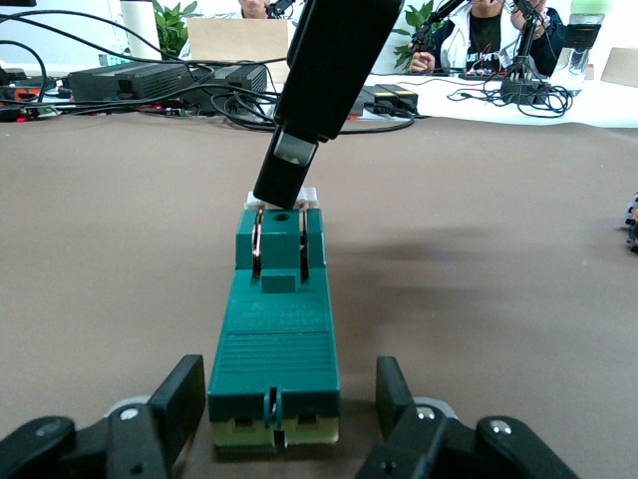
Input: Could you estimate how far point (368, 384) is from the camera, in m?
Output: 0.16m
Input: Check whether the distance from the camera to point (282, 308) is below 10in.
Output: yes
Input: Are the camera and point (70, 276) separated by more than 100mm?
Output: yes
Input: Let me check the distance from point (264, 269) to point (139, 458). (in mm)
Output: 99mm
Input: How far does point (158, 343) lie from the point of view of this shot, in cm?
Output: 18cm
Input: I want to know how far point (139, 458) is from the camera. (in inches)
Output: 3in
